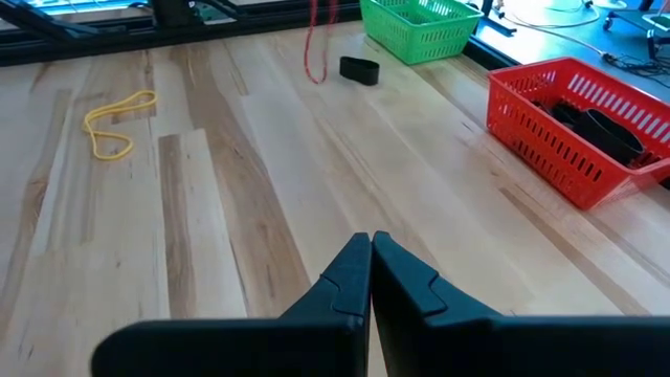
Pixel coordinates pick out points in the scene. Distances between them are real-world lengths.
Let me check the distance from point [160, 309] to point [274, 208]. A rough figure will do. About 4 inches
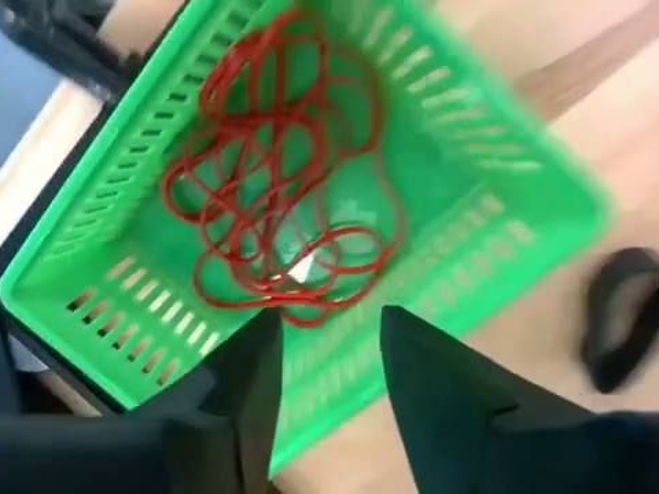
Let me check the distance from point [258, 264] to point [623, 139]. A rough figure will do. About 6 inches
